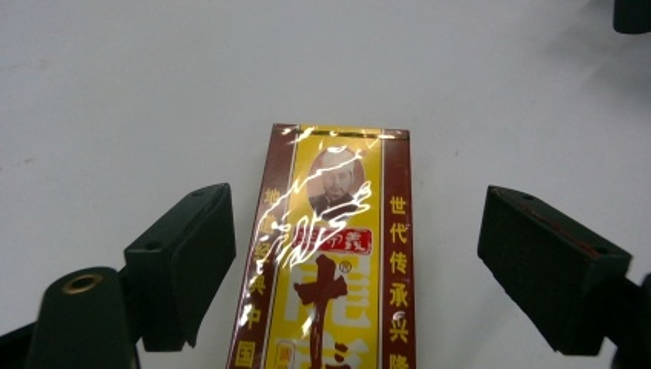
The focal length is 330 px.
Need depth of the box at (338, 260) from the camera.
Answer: 5 inches
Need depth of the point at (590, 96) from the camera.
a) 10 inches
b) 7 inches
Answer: b
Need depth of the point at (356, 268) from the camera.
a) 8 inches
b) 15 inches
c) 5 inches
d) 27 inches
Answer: c
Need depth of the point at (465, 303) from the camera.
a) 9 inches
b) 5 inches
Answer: b
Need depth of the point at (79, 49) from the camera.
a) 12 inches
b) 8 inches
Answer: b
